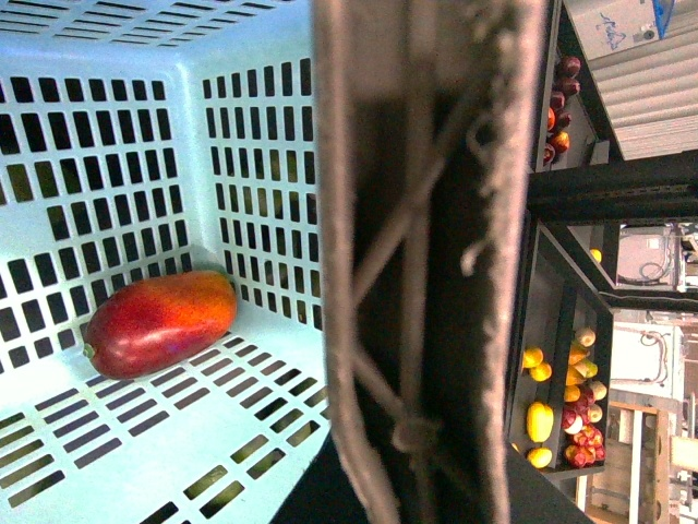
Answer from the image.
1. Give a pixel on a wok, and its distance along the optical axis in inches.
I can't find the wok in this picture.
2. I want the depth gap: how far behind the spot at (x=242, y=424) is the spot at (x=203, y=161)? Round it. Tell me briefly.
2 inches behind.
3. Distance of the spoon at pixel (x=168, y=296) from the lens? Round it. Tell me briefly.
I can't tell, because I don't see any spoon.
4. Please report the distance between the lens and the basket wall at pixel (x=130, y=142). Round it. Tell me briefly.
11 inches.
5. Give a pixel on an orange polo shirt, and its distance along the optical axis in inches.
I can't see the orange polo shirt here.
6. The spot at (x=85, y=401) is how far from the camera? Round it. Tell me briefly.
Its depth is about 11 inches.
